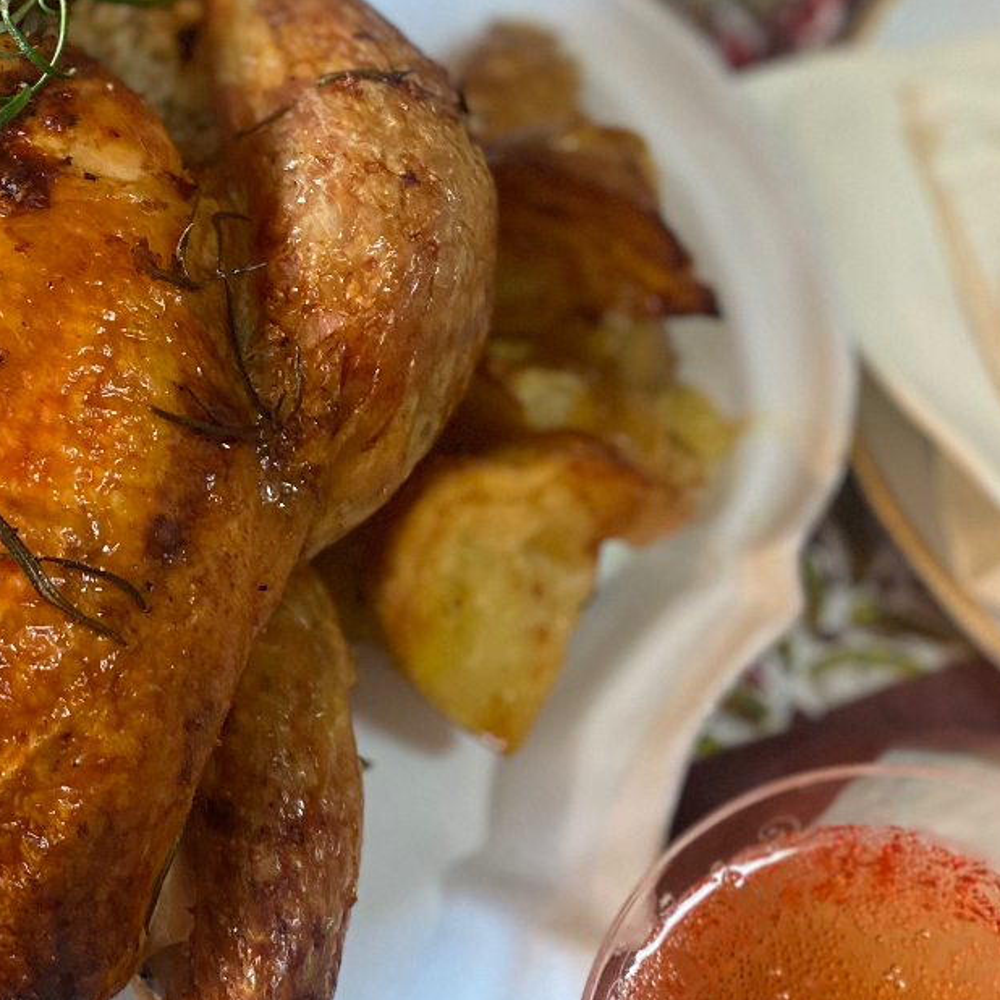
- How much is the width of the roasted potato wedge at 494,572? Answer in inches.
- About 1.4 inches.
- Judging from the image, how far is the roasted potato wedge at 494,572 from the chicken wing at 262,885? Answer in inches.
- About 2.8 inches.
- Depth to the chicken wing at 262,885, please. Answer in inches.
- About 15.1 inches.
